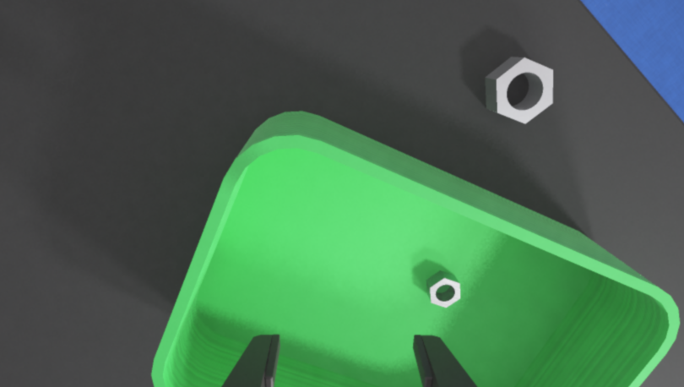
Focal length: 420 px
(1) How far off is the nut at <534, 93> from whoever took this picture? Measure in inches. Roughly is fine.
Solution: 8 in
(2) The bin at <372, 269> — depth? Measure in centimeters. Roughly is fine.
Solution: 23 cm
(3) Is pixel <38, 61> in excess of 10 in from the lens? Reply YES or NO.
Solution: NO
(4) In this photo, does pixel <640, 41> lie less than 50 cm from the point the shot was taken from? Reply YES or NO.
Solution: NO
